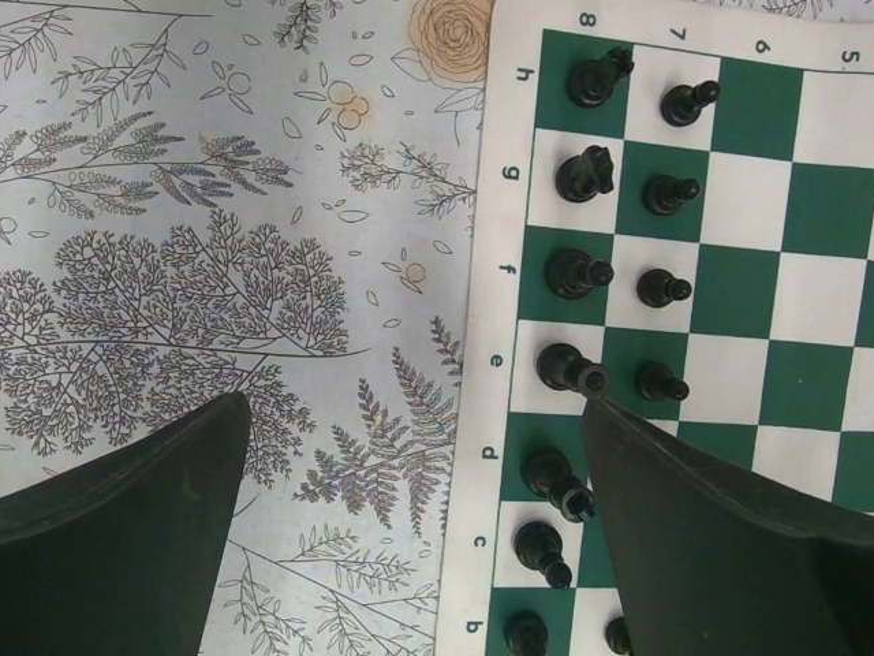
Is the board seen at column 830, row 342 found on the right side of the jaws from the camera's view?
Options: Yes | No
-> Yes
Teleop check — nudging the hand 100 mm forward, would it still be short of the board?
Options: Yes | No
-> No
